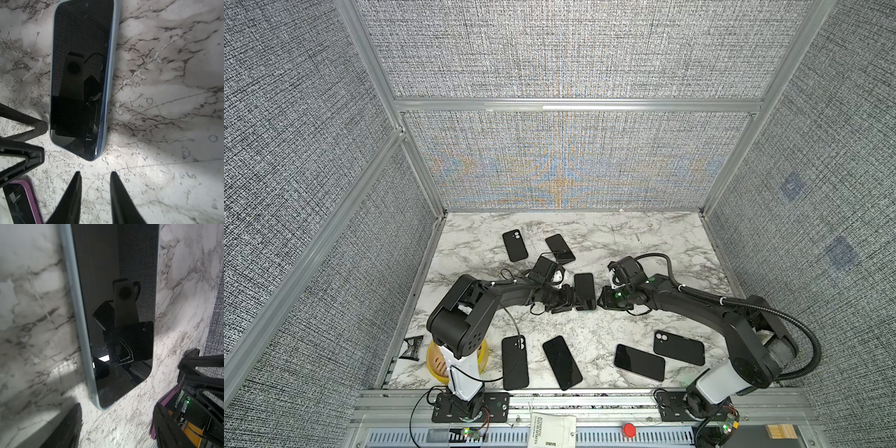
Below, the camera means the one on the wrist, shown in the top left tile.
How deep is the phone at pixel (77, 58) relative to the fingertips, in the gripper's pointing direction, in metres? The approach depth from the fingertips to the phone at pixel (77, 58) is about 0.076 metres.
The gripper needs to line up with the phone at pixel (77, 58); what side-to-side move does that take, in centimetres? The arm's lateral step to align the jaws with the phone at pixel (77, 58) is 1.8 centimetres left.
